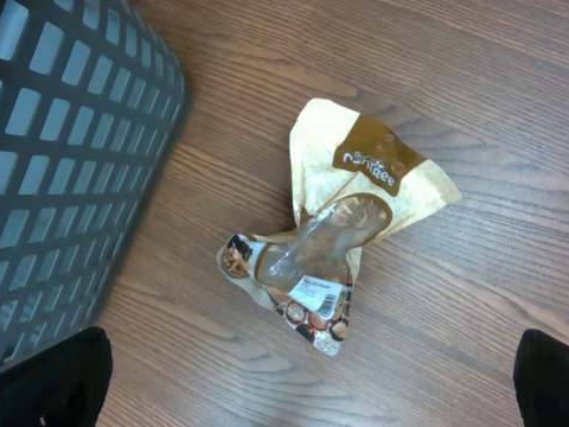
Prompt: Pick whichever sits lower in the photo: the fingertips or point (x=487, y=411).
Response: In the photo, point (x=487, y=411) appears lower than the fingertips.

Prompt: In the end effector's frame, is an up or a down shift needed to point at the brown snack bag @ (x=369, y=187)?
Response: It's down in the gripper's frame.

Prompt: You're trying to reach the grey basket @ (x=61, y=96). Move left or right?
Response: Left, that's it.

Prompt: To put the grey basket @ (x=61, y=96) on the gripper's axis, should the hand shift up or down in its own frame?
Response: Move the gripper up.

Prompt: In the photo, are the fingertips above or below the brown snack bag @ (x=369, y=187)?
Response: In the photo, the fingertips are below the brown snack bag @ (x=369, y=187).

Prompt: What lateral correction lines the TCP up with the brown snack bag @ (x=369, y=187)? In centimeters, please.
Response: Roughly 5.1 cm to the right.

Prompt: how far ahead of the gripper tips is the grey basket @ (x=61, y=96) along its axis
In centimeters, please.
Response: 17.4 cm from the fingertips.

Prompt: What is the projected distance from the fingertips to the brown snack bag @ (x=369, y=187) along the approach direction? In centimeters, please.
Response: Around 23.2 cm to go.

